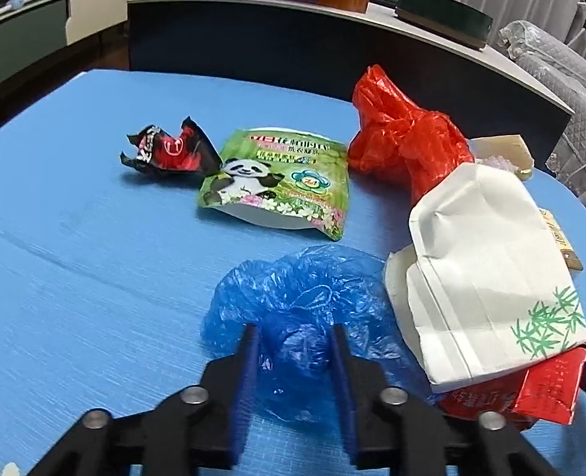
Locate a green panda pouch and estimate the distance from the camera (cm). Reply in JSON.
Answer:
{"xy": [280, 180], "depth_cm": 21.2}

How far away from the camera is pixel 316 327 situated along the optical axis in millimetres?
119

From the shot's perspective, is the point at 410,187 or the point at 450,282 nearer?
the point at 450,282

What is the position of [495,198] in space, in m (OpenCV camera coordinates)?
(0.086, -0.018, 0.122)

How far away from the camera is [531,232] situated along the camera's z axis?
0.372ft

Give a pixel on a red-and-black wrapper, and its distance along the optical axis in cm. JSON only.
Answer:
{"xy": [172, 150], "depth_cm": 20.7}

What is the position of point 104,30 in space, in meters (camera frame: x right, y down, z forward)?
(-0.899, -1.002, 1.159)

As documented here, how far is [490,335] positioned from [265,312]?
0.292 ft

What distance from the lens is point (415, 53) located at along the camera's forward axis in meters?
0.302

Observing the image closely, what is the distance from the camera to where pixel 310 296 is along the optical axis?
0.134 m

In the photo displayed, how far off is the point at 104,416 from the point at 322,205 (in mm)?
168

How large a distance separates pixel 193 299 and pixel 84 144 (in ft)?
0.610

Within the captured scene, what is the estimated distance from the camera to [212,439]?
0.063 m

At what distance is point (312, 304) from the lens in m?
0.131

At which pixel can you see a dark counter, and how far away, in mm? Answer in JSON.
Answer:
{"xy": [349, 41], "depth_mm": 310}

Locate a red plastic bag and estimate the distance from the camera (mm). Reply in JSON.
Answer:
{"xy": [403, 136], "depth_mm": 201}

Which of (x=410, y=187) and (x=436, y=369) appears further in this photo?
(x=410, y=187)

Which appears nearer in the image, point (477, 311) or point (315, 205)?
point (477, 311)

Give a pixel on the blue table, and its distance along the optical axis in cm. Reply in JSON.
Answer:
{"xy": [27, 276], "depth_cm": 14.7}

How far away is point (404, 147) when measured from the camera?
19.7 centimetres

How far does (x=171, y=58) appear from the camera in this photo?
0.356 meters

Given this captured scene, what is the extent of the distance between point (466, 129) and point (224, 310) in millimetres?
357

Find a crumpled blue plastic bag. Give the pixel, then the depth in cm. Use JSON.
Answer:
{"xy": [312, 288], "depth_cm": 13.7}
